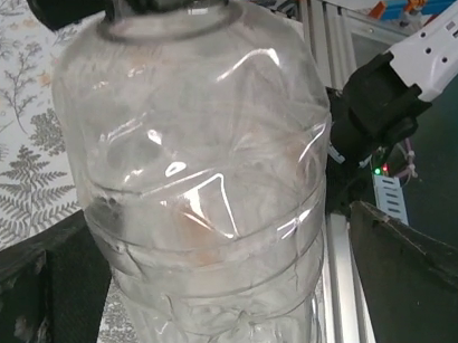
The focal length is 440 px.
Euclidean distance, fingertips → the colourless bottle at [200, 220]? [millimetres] 62 millimetres
